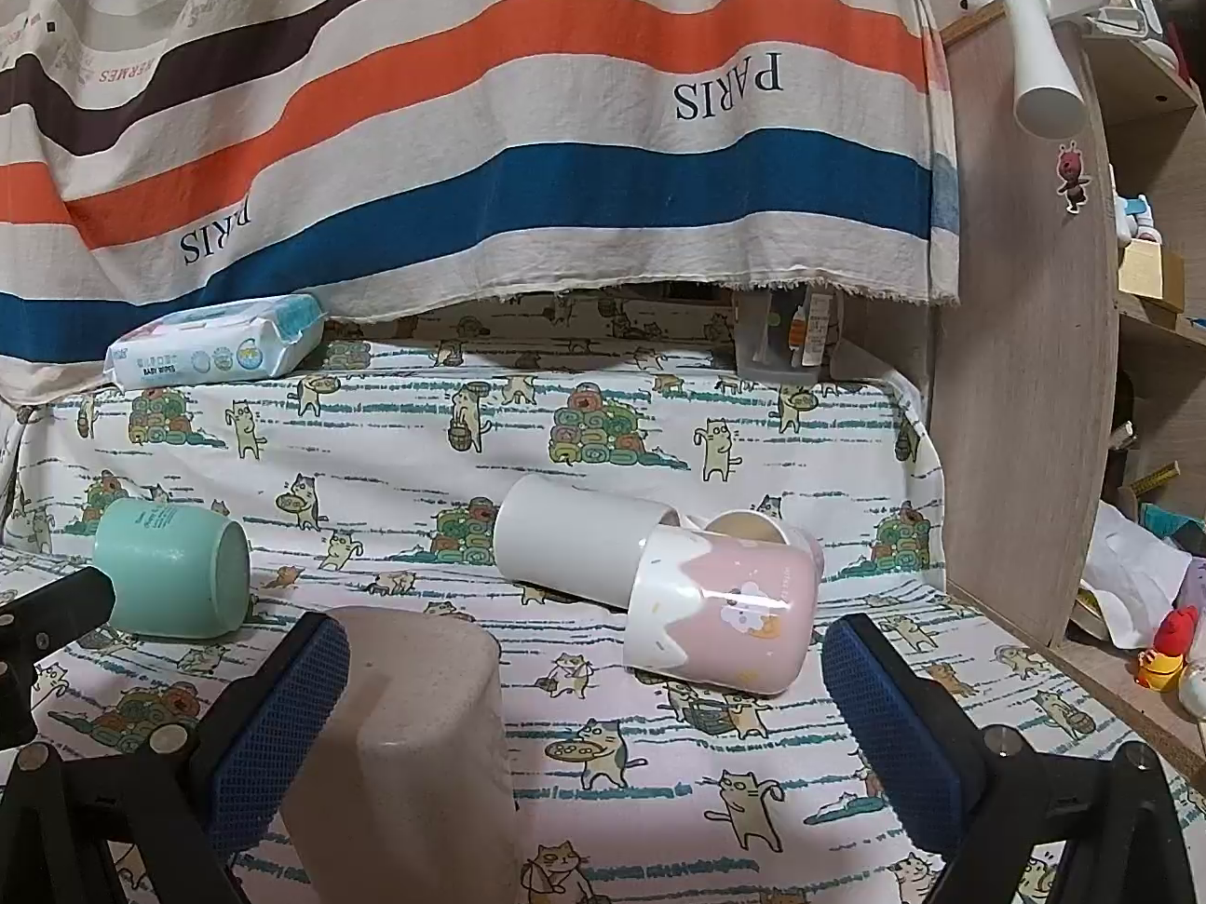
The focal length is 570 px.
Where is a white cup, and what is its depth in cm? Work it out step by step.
Position in the image: (558, 535)
Edge pixels: (569, 593), (595, 491)
Span in the image = sqrt((595 - 569)^2 + (593 - 491)^2) = 105 px
True span ≈ 7.2 cm
Depth = focal length * true span / span in the image = 570 * 7.2 / 105 = 39.1 cm
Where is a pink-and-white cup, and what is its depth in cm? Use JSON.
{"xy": [718, 611], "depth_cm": 26.2}
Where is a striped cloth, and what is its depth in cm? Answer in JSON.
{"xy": [382, 69], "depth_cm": 39.0}
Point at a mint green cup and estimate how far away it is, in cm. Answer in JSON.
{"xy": [175, 564], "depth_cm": 26.5}
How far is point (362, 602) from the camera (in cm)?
37.1
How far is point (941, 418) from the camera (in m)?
0.43
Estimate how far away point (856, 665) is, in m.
0.09
